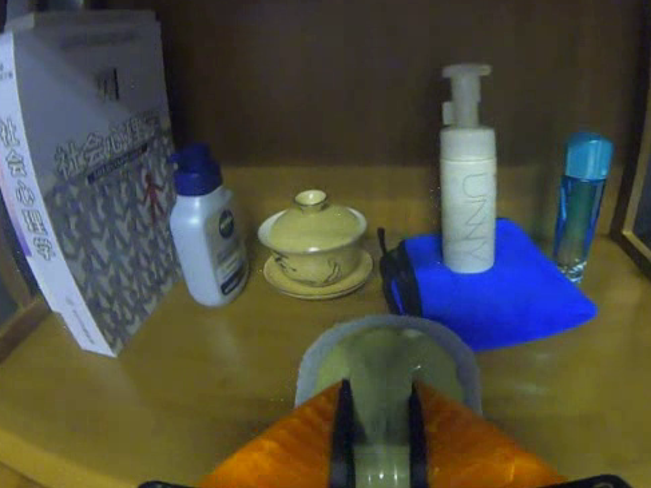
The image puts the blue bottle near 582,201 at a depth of 0.28 metres.
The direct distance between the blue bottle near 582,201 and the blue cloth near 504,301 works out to 0.11 metres.
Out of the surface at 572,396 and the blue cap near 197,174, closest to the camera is the surface at 572,396.
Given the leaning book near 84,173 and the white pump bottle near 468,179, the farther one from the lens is the white pump bottle.
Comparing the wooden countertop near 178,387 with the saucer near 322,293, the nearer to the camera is the wooden countertop.
